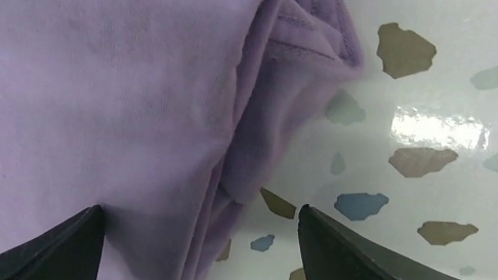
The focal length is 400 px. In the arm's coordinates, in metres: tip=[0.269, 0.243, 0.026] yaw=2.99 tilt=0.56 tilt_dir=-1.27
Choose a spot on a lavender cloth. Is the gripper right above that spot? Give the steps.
Lavender cloth: pixel (67, 65)
Spot straight below the gripper: (200, 217)
Error right in the picture ≈ -0.033 m
Error up in the picture ≈ 0.057 m
Picture right, in the arm's axes = (cos(yaw), sin(yaw)) = (cos(2.99), sin(2.99)) = (-0.989, 0.151)
Picture up, in the arm's axes = (-sin(yaw), cos(yaw)) = (-0.151, -0.989)
Move = error right × picture right + error up × picture up = -0.033 × (-0.989, 0.151) + 0.057 × (-0.151, -0.989) = (0.024, -0.061) m
Target = tip + move = (0.269, 0.243) + (0.024, -0.061) = (0.293, 0.182) m
Distance to move = √(0.024² + (-0.061)²) = 0.066 m
Lined up (within 0.02 m)? 0.066 ≥ 0.02, so no
